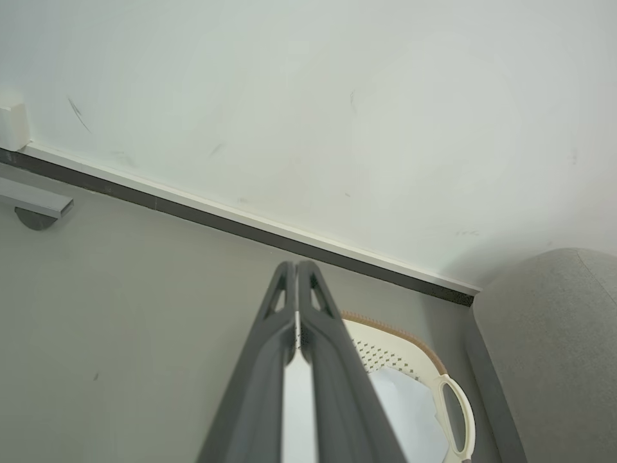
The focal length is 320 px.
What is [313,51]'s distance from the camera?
0.509 m

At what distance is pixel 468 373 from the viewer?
705 mm

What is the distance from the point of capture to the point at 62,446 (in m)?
0.353

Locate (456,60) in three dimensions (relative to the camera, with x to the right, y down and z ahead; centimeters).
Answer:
(23.3, -27.1, 51.4)

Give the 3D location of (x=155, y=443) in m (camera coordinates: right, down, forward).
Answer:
(-0.209, 0.290, 0.395)

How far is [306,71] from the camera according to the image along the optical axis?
1.733ft

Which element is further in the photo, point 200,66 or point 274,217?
point 274,217

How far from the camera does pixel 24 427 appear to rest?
35.0 cm

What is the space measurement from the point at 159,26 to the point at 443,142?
0.524 m

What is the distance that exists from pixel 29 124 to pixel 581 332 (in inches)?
41.50

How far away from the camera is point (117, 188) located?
66.9cm

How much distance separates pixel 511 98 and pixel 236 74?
1.528ft

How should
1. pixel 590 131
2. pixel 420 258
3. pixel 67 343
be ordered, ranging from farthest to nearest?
pixel 420 258, pixel 590 131, pixel 67 343

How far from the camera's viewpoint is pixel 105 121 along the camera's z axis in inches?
22.95

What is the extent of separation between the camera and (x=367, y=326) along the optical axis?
20.00 inches

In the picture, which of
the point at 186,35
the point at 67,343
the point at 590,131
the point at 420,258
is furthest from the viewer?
the point at 420,258

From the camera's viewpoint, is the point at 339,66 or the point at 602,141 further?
the point at 602,141

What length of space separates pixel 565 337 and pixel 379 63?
528mm

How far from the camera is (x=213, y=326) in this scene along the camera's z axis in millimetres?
554

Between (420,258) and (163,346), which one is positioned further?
(420,258)

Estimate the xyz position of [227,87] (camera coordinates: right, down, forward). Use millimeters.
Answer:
(-141, -250, 546)

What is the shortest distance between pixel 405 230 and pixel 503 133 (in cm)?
26.3

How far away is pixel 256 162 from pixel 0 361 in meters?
0.521
